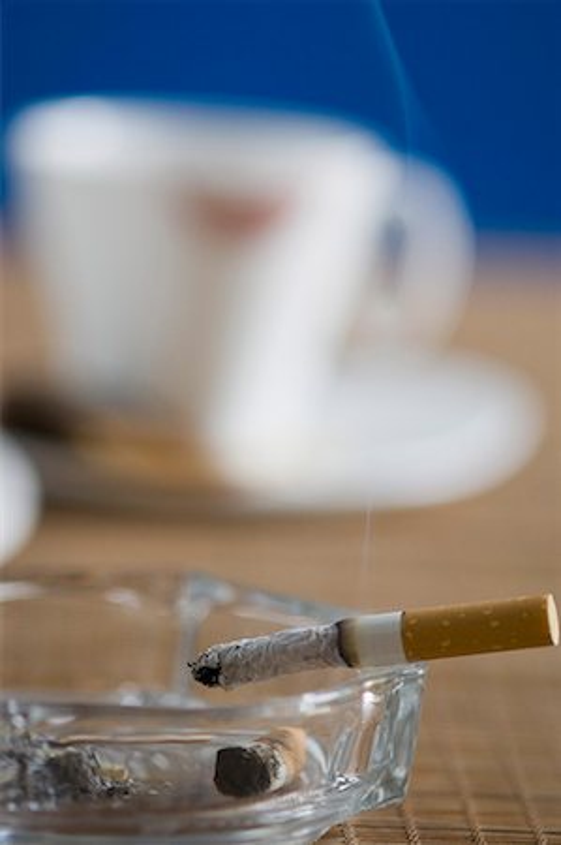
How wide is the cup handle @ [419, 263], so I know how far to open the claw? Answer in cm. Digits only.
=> 2.5
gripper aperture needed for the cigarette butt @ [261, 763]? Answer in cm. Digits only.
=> 0.8
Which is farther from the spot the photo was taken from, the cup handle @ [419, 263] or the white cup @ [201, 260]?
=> cup handle
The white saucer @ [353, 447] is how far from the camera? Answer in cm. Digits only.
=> 59.5
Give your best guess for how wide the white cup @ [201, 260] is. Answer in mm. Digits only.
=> 90
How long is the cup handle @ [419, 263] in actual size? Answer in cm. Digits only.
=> 4.7
